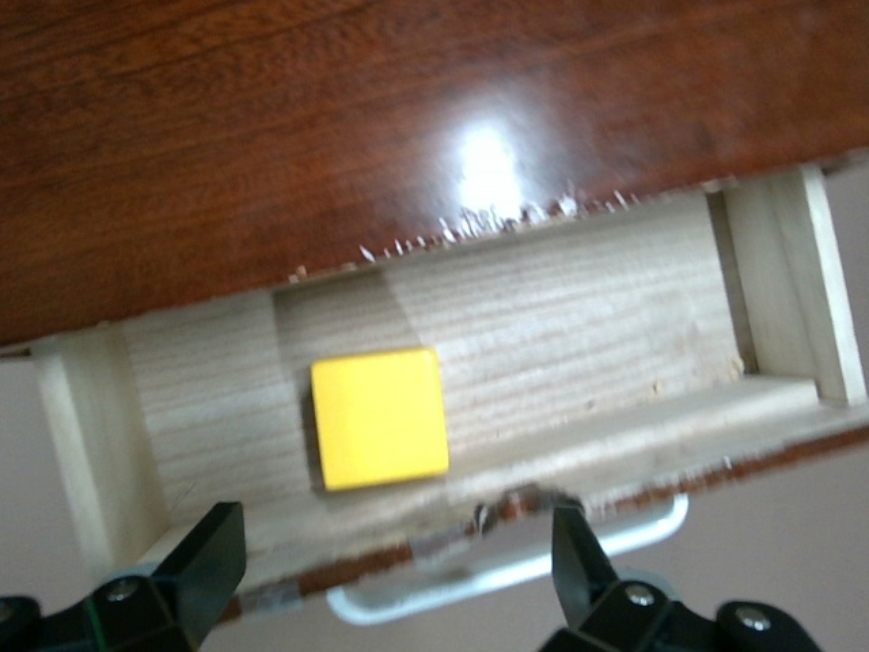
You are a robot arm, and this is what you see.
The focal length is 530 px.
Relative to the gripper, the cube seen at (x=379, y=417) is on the left.
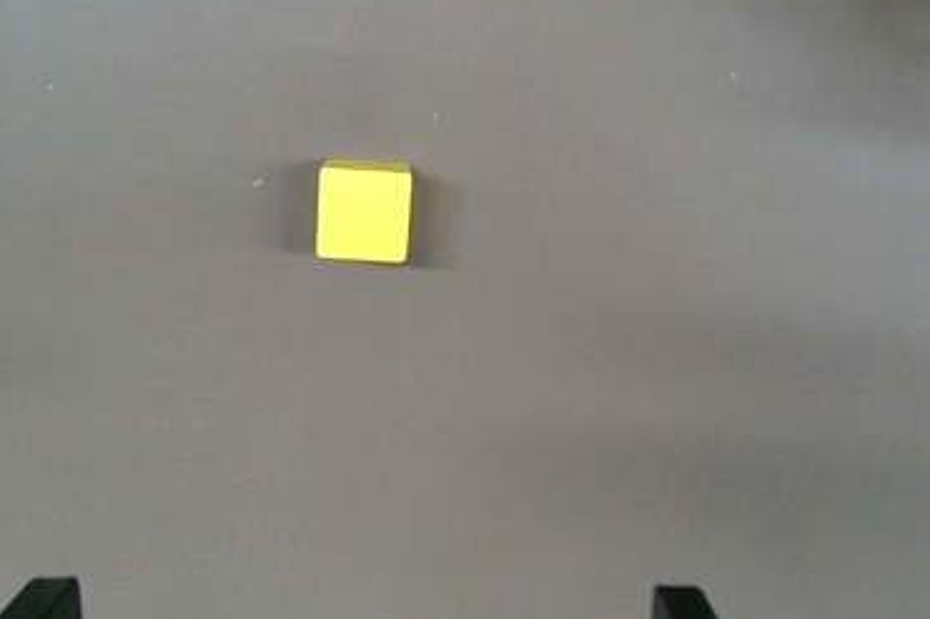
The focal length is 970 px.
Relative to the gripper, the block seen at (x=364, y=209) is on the left.
